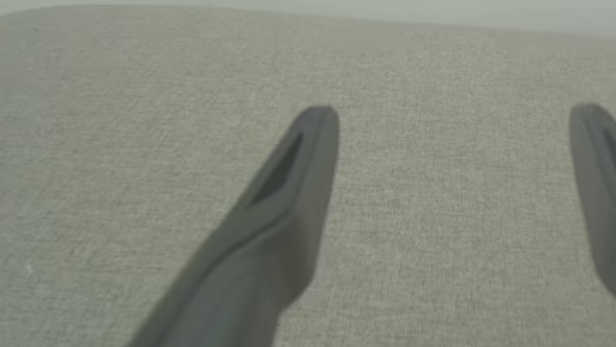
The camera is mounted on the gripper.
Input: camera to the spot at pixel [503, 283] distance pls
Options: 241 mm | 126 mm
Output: 241 mm
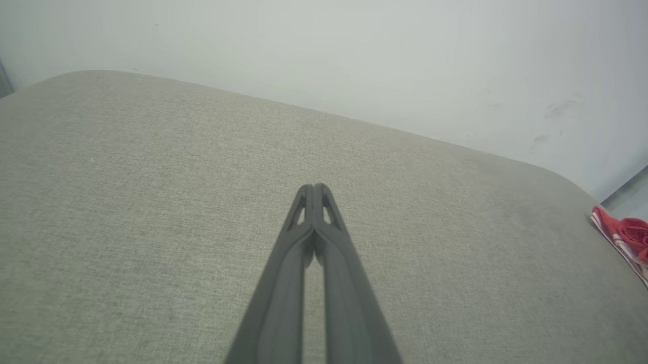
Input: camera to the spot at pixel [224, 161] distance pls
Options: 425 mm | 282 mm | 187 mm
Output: 282 mm
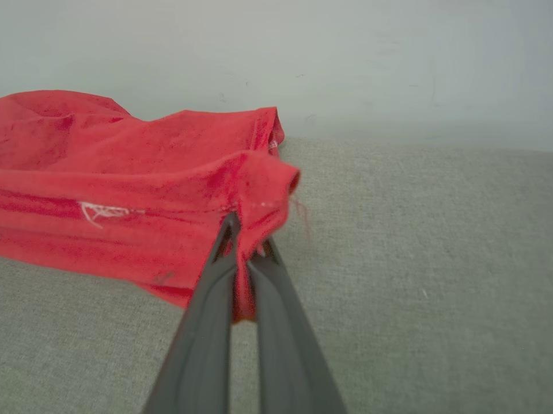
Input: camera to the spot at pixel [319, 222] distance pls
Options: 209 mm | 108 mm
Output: 209 mm
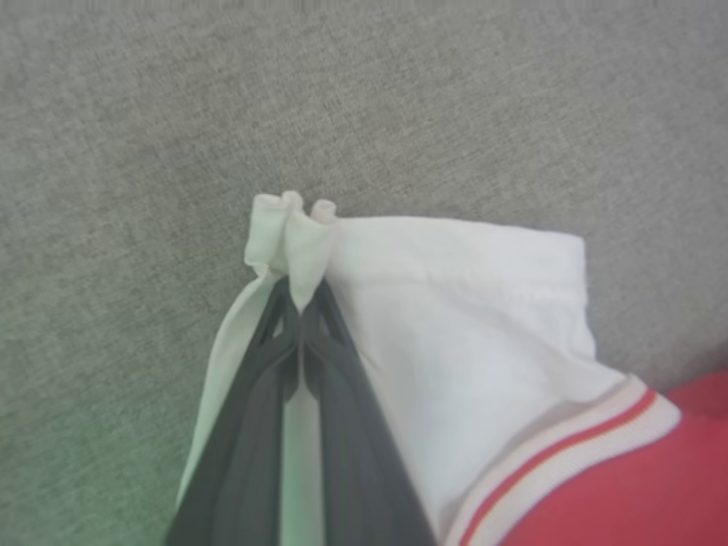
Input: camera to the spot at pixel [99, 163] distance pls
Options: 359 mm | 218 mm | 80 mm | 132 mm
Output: 80 mm
